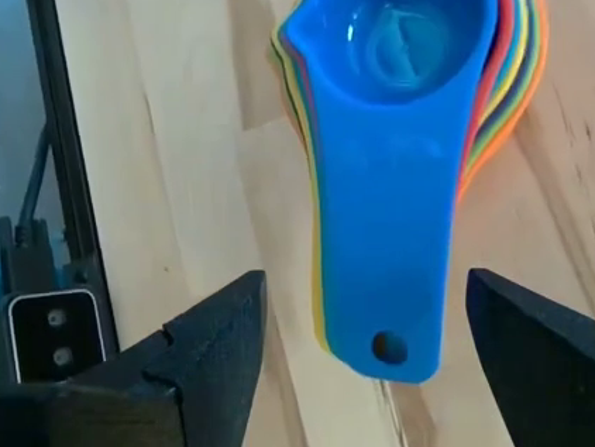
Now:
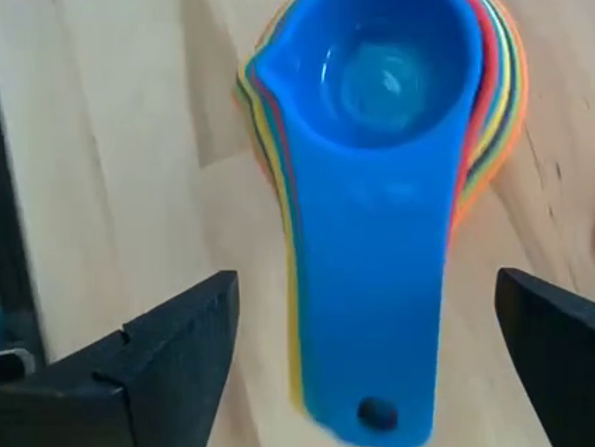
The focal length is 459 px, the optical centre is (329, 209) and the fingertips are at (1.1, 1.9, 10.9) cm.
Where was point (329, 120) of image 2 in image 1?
[353, 77]
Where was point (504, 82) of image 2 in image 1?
[520, 38]
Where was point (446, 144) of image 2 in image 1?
[456, 99]
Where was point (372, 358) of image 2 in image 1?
[385, 297]
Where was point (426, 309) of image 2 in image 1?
[433, 257]
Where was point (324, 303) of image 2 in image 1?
[342, 247]
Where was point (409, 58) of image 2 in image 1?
[428, 18]
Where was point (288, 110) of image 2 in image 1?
[314, 68]
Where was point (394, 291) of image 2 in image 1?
[405, 238]
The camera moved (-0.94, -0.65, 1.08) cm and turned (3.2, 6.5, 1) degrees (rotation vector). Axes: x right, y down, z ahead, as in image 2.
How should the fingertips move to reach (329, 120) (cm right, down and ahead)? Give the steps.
Same point in image 1: (353, 77)
Lens distortion: small
Corrected for the turn = (353, 77) rotated by (-3.2, -6.5, -1) degrees = (299, 104)
Shift in x = 299 - 329 = -30 px
Pixels from centre = 299 - 329 = -30 px
Depth = (focal length × move right - pixels from centre × move ahead) / shift = (459 × (-0.94) - (-30) × 1.08) / (-30) = (-431.46 - (-32.4)) / (-30) = -399.06 / (-30) = 13.3 cm
Right of the camera = (x - centre x) × depth / focal length = (329 - 329) × 13.3 / 459 = 0.0 cm
Down from the camera = (y - centre y) × depth / focal length = (120 - 209) × 13.3 / 459 = -2.6 cm
Offset = (right, down, depth) - fingertips = (0.0, -2.6, 13.3) - (1.1, 1.9, 10.9) = (-1.1, -4.5, 2.4) cm
Between the fingers? no
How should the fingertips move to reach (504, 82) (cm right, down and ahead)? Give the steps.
Same point in image 1: (520, 38)
Lens distortion: small
Corrected for the turn = (520, 38) rotated by (-3.2, -6.5, -1) degrees = (456, 70)
Shift in x = 456 - 504 = -48 px
Pixels from centre = 456 - 329 = 127 px
Depth = (focal length × move right - pixels from centre × move ahead) / shift = (459 × (-0.94) - 127 × 1.08) / (-48) = (-431.46 - 137.16) / (-48) = -568.62 / (-48) = 11.8 cm
Right of the camera = (x - centre x) × depth / focal length = (504 - 329) × 11.8 / 459 = 4.5 cm
Down from the camera = (y - centre y) × depth / focal length = (82 - 209) × 11.8 / 459 = -3.3 cm
Offset = (right, down, depth) - fingertips = (4.5, -3.3, 11.8) - (1.1, 1.9, 10.9) = (3.4, -5.2, 0.9) cm
Between the fingers? no
